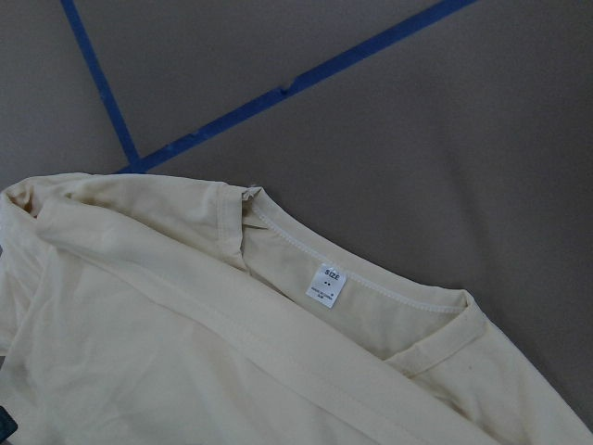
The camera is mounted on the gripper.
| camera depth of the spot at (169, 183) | 0.312 m |
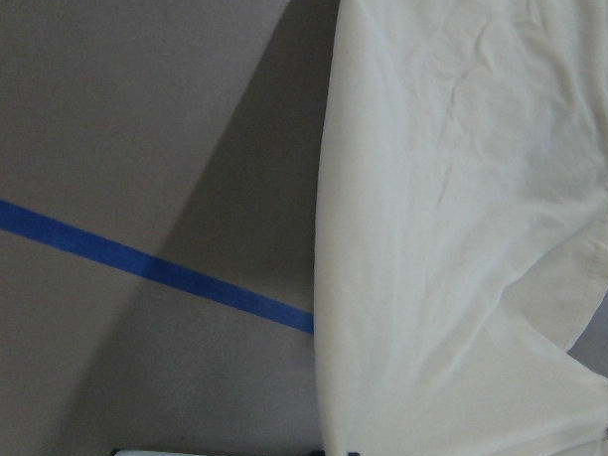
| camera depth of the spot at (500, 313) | 0.319 m |
